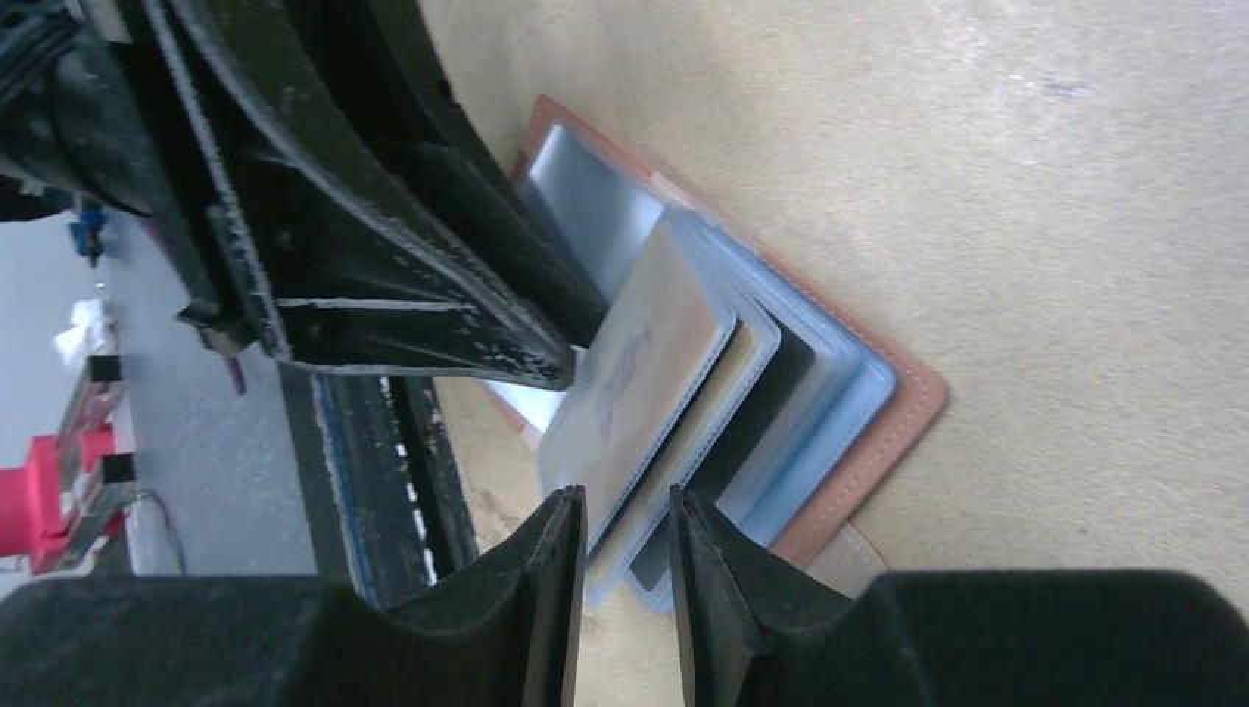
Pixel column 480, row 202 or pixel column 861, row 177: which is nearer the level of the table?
Pixel column 861, row 177.

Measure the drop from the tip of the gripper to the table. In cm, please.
4 centimeters.

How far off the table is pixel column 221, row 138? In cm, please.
10 centimeters.

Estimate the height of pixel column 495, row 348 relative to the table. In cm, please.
4 centimeters.

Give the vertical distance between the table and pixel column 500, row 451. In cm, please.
0 centimeters.

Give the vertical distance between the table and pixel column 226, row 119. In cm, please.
10 centimeters.

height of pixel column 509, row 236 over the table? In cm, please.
3 centimeters.

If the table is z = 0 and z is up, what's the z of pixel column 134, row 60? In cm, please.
12 centimeters.

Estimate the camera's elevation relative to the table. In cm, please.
15 centimeters.

